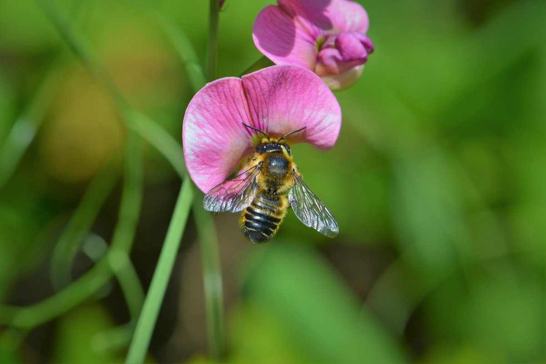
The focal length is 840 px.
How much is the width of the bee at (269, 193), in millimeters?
17 mm.
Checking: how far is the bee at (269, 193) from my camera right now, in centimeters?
11.0 cm.
